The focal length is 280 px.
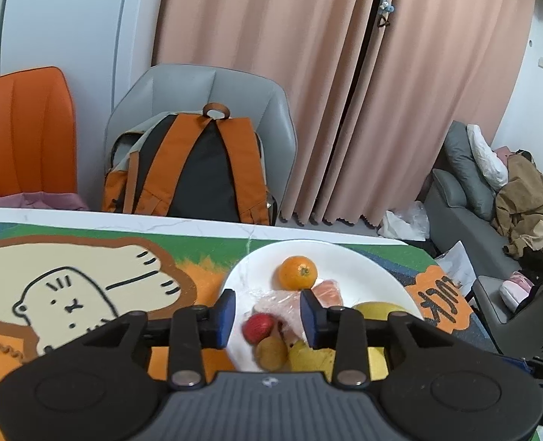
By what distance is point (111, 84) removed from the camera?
2.293 feet

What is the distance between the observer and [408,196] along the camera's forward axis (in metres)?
1.853

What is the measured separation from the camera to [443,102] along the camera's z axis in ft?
4.708

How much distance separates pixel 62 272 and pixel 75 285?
2.7 centimetres

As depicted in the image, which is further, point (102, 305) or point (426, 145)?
point (426, 145)

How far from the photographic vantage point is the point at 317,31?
3.674ft

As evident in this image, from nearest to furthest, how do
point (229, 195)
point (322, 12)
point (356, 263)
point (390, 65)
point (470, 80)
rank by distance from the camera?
point (356, 263) → point (229, 195) → point (322, 12) → point (390, 65) → point (470, 80)

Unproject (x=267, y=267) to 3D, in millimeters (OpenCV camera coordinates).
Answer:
(-4, 47, 280)

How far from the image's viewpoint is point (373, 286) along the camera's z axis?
29.5 centimetres

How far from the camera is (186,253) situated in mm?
312

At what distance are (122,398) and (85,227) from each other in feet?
1.071

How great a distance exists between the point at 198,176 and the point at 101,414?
1.756ft

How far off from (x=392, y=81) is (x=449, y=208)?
89.2 cm

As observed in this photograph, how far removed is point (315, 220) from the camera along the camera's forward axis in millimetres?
1781

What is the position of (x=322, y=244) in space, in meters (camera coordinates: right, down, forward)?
(0.058, 0.027, 0.313)

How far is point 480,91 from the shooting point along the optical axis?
1.447m

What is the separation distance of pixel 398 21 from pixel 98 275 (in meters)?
1.595

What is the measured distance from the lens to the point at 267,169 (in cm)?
64.0

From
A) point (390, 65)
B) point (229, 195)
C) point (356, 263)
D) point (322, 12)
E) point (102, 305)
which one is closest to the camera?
point (102, 305)

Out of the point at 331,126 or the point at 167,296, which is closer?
the point at 167,296

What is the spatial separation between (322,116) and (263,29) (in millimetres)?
537

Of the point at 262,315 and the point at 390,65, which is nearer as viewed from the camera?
the point at 262,315

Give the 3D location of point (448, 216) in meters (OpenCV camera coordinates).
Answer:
(1.147, -0.032, 1.568)
